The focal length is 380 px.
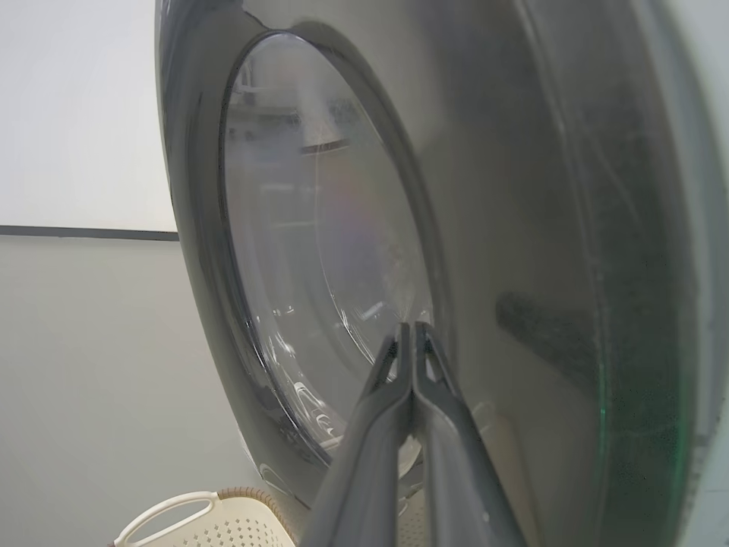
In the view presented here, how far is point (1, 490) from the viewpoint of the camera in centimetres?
59.4

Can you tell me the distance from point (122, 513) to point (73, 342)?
57.4 cm

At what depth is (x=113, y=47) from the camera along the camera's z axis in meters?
1.355

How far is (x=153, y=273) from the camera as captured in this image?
1334 millimetres

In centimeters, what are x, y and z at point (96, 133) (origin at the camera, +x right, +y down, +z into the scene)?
(-104.1, -54.6, 150.5)

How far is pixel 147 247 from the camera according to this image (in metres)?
1.567

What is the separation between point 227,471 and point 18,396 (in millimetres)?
508

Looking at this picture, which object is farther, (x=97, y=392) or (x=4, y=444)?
(x=97, y=392)

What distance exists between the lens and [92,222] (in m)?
1.633

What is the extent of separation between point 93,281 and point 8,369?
0.459 metres

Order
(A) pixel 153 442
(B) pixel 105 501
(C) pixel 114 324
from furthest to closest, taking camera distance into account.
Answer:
1. (C) pixel 114 324
2. (A) pixel 153 442
3. (B) pixel 105 501

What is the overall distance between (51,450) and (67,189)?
51.49 inches

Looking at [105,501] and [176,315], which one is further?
[176,315]

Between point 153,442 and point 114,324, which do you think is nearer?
point 153,442

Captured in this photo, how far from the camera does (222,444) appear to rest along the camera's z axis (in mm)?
687

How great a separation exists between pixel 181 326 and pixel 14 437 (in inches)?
15.87

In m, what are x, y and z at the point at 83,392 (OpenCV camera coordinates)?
(-0.577, 0.245, 0.801)

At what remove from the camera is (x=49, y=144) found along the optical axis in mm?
1473

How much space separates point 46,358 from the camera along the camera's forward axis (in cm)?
90.1

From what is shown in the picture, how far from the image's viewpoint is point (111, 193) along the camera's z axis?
1605mm

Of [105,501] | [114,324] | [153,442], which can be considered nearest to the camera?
[105,501]

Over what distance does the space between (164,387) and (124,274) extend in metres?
0.679

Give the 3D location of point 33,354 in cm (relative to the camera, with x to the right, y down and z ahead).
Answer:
(-78.1, 19.1, 91.7)
